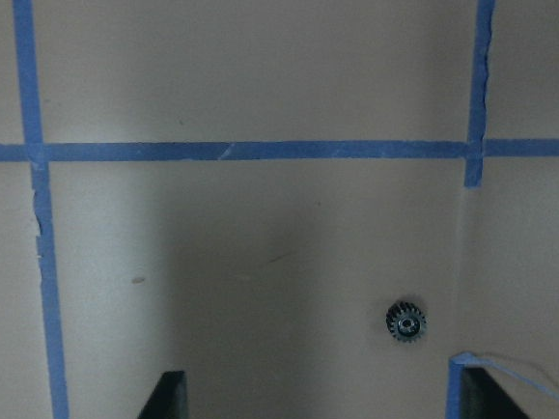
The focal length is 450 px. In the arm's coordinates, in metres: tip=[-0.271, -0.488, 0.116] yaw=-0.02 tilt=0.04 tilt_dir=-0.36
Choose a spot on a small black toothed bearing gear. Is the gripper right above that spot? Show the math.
Small black toothed bearing gear: at (405, 321)
Where the gripper would land: (301, 293)
Gap right in the image: about 0.061 m
Gap up in the image: about -0.019 m
Image right, in the arm's axes = (cos(yaw), sin(yaw)) = (cos(-0.02), sin(-0.02)) = (1.000, -0.020)
Image up, in the arm's axes = (-sin(yaw), cos(yaw)) = (0.020, 1.000)
Move = gap right * image right + gap up * image up = 0.061 * (1.000, -0.020) + (-0.019) * (0.020, 1.000) = (0.061, -0.020) m
Target = tip + move = (-0.271, -0.488) + (0.061, -0.020) = (-0.210, -0.508) m
Distance to move = sqrt(0.061^2 + (-0.020)^2) = 0.064 m
Lined up (within 0.02 m)? 0.064 >= 0.02, so no
